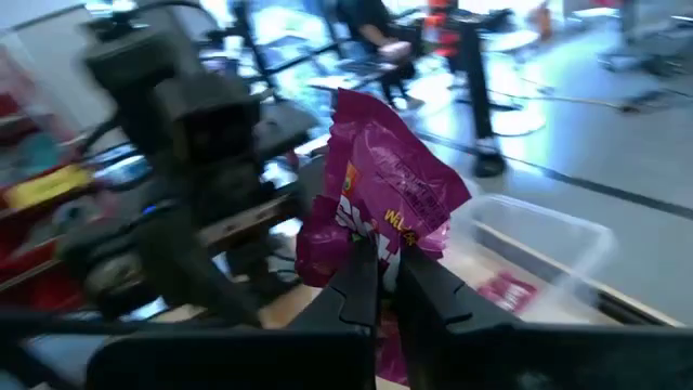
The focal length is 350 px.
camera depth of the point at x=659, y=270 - 146cm
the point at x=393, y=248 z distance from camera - 10cm
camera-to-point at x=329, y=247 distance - 12cm
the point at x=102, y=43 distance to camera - 22cm
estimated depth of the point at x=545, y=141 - 255cm
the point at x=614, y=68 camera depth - 319cm
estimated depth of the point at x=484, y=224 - 55cm
